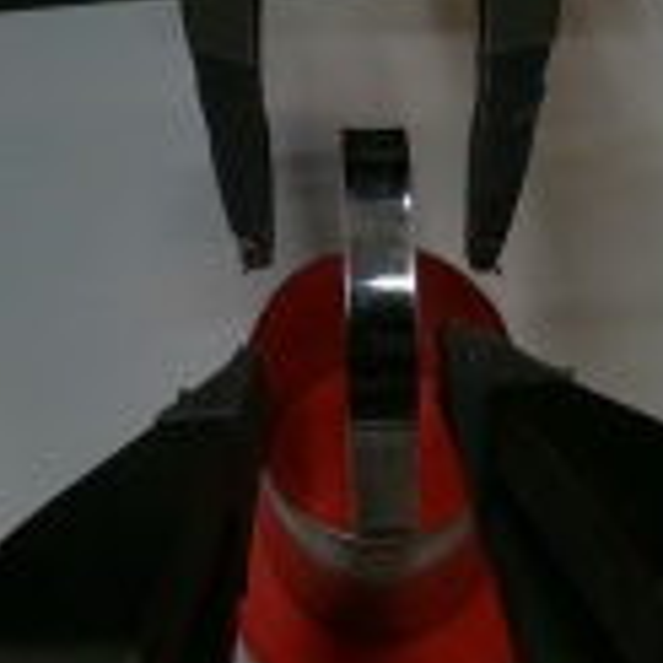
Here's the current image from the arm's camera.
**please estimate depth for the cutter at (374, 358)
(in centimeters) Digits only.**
13.0

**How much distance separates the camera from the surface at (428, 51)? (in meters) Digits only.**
0.287

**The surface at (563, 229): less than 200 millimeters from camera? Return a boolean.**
false

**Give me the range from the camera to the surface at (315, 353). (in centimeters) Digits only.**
16.8

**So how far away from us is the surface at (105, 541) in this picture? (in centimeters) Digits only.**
8.7

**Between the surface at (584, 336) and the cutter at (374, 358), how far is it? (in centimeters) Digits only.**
11.3

